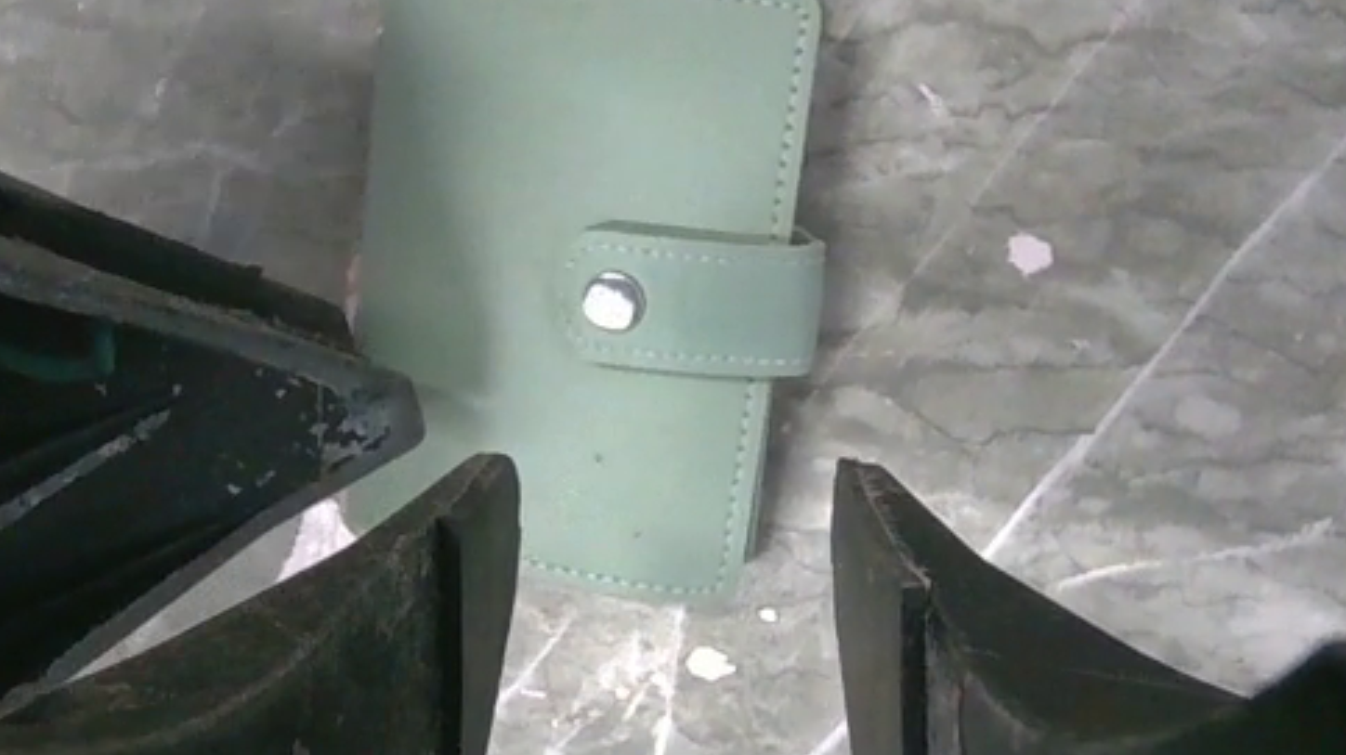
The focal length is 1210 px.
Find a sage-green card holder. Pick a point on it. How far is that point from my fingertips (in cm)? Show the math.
Where the fingertips would meet: pixel (671, 495), depth ≈ 14.9 cm
Sage-green card holder: pixel (594, 263), depth ≈ 20.4 cm
Forward = object depth - fingertip depth = 20.4 - 14.9 = 5.5 cm
Right of the fingertips ≈ -1.5 cm
Down from the fingertips ≈ -3.2 cm
Distance = √(forward² + right² + down²) = √(5.5² + (-1.5)² + (-3.2)²) = 6.5 cm
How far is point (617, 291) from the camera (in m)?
0.203
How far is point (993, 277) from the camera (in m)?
0.204
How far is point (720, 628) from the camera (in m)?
0.224
